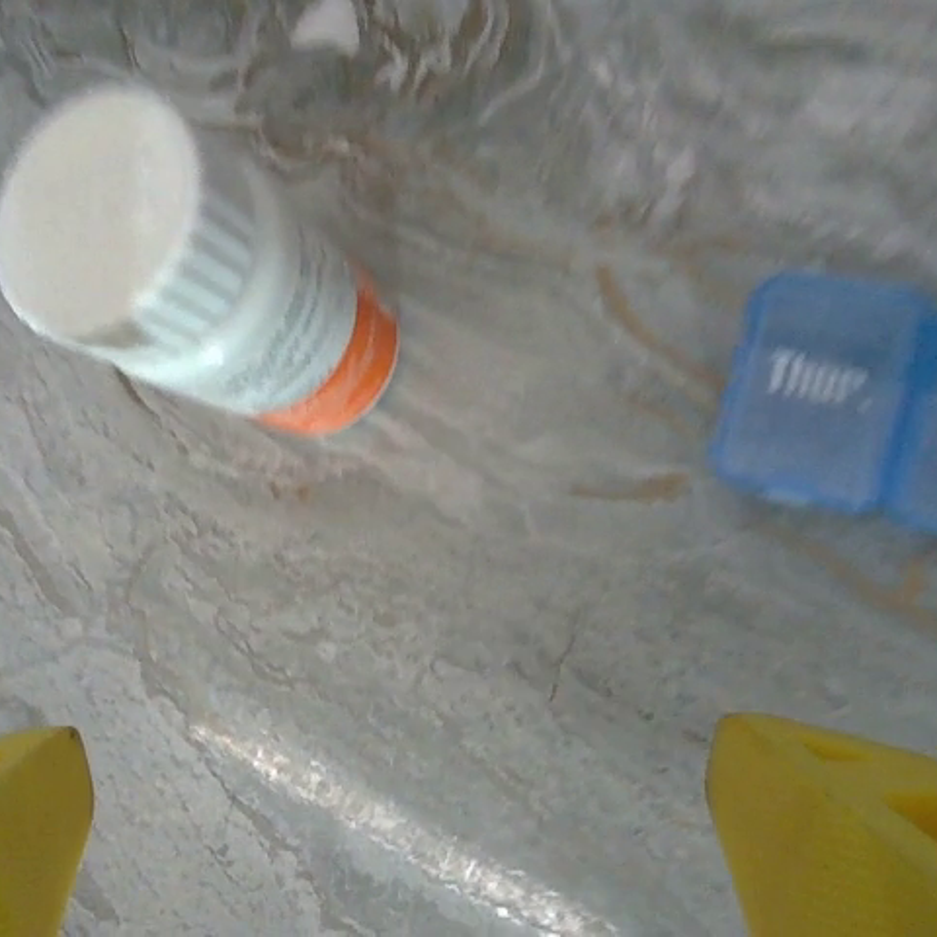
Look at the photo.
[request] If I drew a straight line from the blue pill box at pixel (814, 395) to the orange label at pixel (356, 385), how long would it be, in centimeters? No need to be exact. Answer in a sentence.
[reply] The direct distance between the blue pill box at pixel (814, 395) and the orange label at pixel (356, 385) works out to 9 cm.
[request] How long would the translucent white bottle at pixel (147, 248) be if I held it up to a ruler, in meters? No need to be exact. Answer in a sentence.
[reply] The estimated length of the translucent white bottle at pixel (147, 248) is 0.09 m.
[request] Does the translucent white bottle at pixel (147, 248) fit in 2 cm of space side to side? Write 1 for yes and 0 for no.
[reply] 0
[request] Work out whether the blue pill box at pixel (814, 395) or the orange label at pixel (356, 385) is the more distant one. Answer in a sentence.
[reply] Between the blue pill box at pixel (814, 395) and the orange label at pixel (356, 385), the more distant from the lens is the orange label.
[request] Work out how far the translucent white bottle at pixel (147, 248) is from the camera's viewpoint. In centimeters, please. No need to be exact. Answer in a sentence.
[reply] From the lens, the translucent white bottle at pixel (147, 248) is about 11 cm away.
